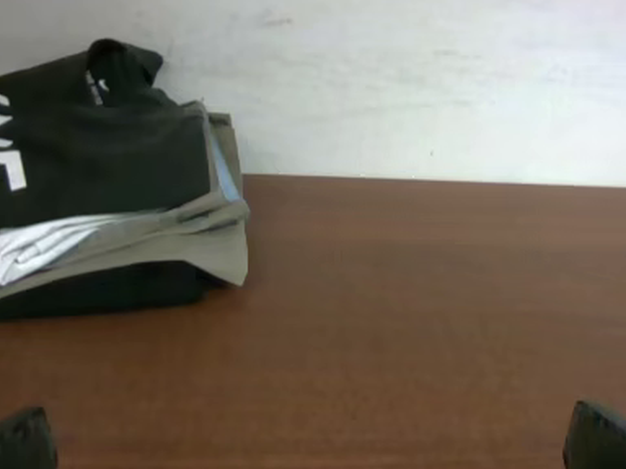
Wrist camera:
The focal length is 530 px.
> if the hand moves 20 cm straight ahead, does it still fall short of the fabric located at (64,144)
yes
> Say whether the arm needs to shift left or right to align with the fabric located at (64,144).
left
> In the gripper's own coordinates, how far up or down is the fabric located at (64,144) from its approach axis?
down 4.0 cm
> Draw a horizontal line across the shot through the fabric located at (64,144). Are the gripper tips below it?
yes
